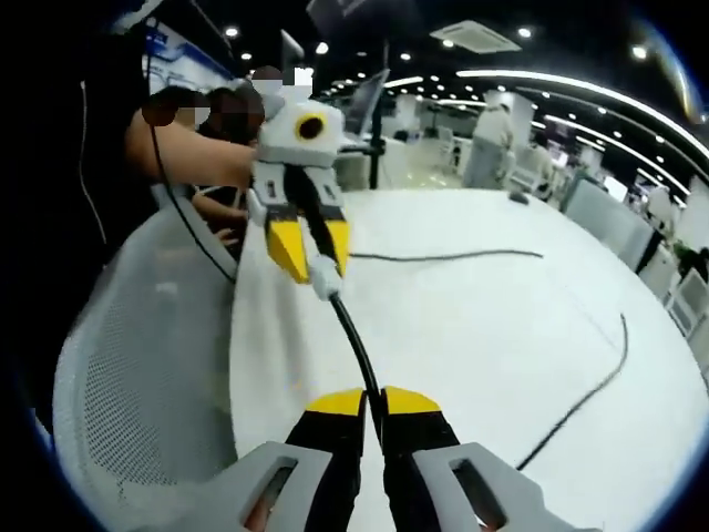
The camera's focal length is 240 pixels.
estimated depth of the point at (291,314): 30.1cm
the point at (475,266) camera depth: 40.0cm
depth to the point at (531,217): 64.7cm
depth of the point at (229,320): 29.7cm
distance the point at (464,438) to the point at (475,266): 30.7cm
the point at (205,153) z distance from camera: 22.1cm
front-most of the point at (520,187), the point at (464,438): The point at (464,438)
